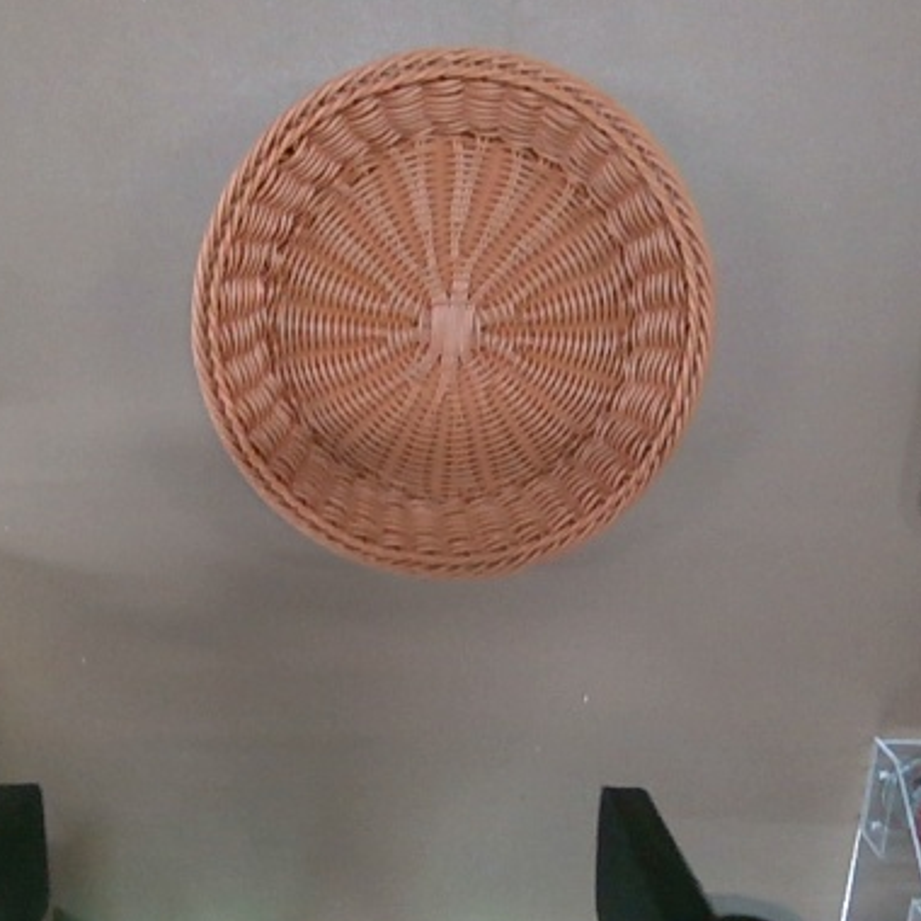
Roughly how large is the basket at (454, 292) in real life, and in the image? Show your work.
True size ≈ 29.0 cm
Edges: (453, 49), (453, 575)
Size in the image = 575 - 49 = 526 px
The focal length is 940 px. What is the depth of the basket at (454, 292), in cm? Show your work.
Depth = focal length · true size / size in the image = 940 · 29.0 / 526 = 51.8 cm
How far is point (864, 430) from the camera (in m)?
0.594
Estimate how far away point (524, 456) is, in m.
0.592
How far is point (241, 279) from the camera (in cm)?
54.4
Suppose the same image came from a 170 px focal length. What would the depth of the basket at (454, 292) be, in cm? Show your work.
Depth = focal length · true size / size in the image = 170 · 29.0 / 526 = 9.4 cm
